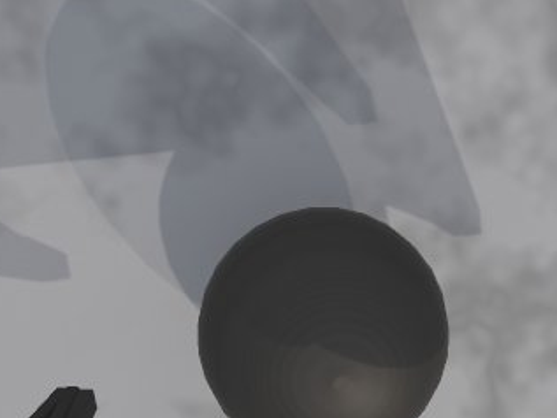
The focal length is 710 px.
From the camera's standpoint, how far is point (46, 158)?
0.14m

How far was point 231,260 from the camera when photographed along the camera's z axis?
0.375 feet

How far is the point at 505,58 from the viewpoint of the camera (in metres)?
0.14

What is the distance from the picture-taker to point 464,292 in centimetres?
14.5

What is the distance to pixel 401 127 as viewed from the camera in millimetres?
138

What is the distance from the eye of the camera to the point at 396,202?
141 mm

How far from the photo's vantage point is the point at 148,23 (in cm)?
13.1
